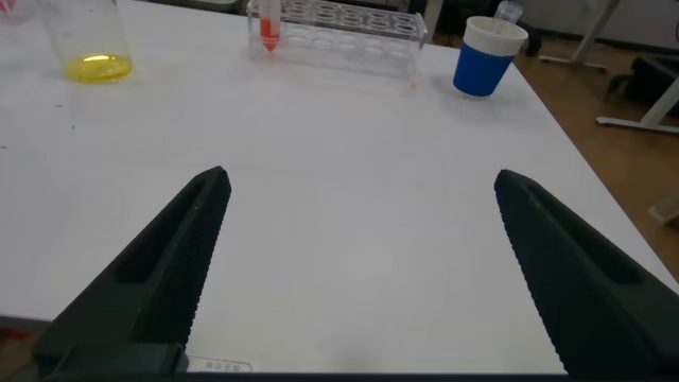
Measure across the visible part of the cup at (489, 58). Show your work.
Real span: about 6.4 cm
Opposite edges: (461, 52), (509, 63)
Apparent span = sqrt((509 - 461)^2 + (63 - 52)^2) = 49 px
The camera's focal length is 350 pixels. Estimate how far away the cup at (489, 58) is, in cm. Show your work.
Distance = focal length * real span / apparent span = 350 * 6.4 / 49 = 45.7 cm
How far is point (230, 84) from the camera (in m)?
0.44
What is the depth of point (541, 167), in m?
0.39
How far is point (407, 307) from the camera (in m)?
0.25
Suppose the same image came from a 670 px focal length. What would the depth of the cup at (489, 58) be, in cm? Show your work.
Distance = focal length * real span / apparent span = 670 * 6.4 / 49 = 87.5 cm
